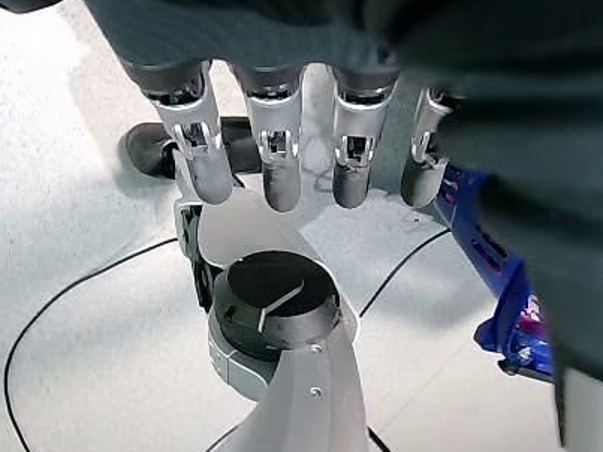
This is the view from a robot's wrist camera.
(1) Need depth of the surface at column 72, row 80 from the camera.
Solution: 24.4 in
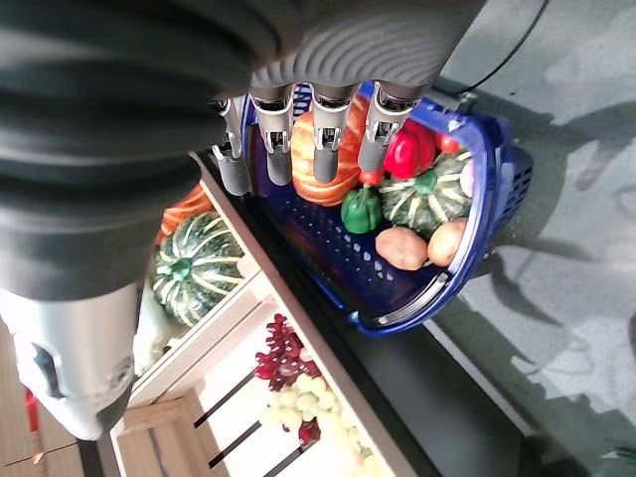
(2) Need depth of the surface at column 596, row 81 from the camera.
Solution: 18.6 in
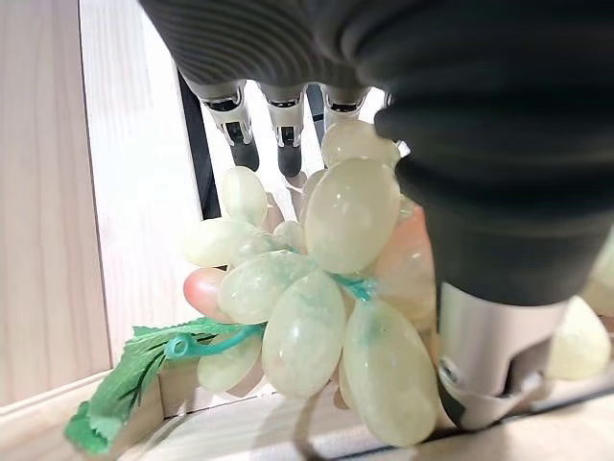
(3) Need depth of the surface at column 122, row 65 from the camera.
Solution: 7.0 in
